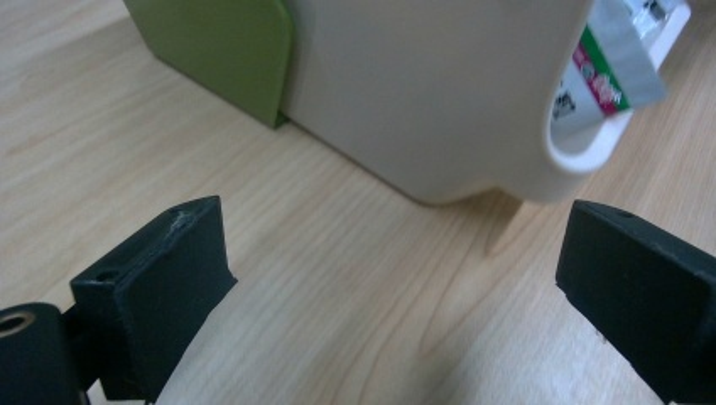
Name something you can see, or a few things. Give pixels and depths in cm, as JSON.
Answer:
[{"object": "white box", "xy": [439, 93], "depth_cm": 11.6}]

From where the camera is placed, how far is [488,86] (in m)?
0.10

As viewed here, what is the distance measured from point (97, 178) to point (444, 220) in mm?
170

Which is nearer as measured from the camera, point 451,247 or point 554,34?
point 554,34

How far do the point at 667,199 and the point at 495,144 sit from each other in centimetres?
11.3

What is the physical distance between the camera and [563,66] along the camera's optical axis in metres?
0.09

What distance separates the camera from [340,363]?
12.8 centimetres

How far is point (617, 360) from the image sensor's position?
0.417 ft

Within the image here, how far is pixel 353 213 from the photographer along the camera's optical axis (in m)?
0.17

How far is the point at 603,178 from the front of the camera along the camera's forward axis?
17.4cm

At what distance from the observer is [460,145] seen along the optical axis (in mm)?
125

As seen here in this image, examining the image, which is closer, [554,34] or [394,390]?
[554,34]

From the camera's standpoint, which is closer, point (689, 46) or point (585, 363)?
point (585, 363)

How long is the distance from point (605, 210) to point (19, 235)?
0.22 m

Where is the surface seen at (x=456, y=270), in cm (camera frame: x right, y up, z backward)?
(4.0, -2.7, -14.8)

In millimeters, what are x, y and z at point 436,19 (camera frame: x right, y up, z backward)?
(21, 50, -100)

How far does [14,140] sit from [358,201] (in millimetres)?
192

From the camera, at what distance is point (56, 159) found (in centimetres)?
18.9
